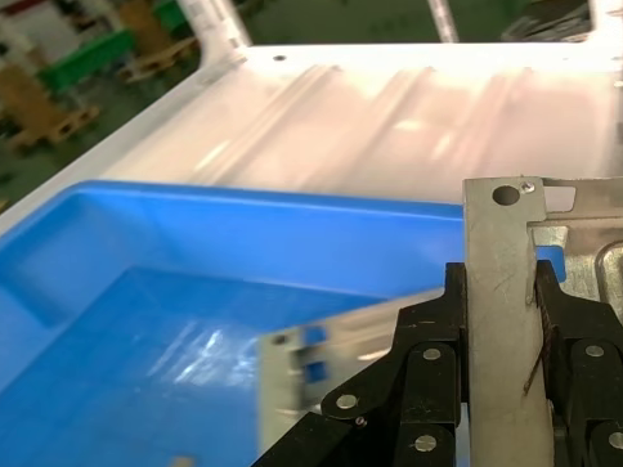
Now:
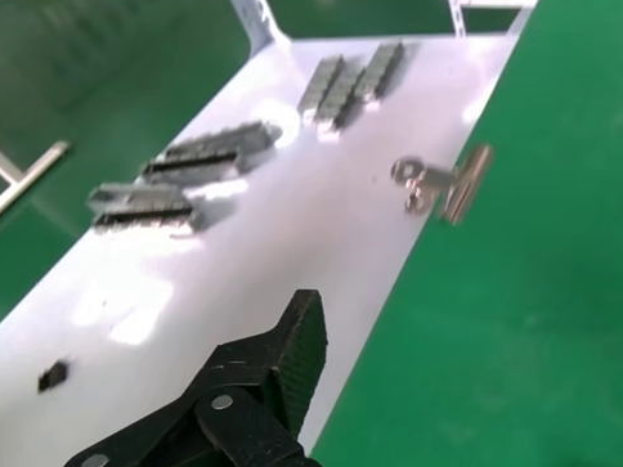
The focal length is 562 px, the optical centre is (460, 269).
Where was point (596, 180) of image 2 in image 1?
out of view
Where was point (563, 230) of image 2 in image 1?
out of view
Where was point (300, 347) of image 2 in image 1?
on the gripper
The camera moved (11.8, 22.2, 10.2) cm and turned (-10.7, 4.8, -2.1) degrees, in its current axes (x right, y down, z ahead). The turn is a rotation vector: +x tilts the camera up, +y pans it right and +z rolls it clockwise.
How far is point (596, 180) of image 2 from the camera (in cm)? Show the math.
Match in image 1: out of view, so can't triangulate
Estimated depth ≈ 36.0 cm
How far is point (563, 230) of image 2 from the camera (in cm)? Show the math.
Match in image 1: out of view, so can't triangulate
Estimated depth ≈ 33.8 cm
